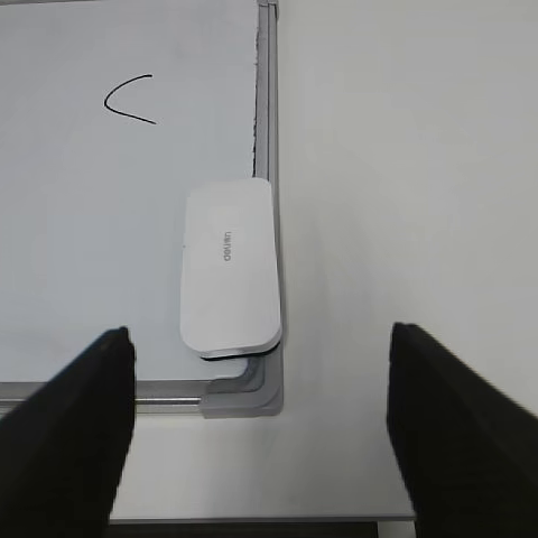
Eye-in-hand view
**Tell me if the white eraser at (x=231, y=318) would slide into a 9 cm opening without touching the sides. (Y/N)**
Y

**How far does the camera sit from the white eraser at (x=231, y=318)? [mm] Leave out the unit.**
317

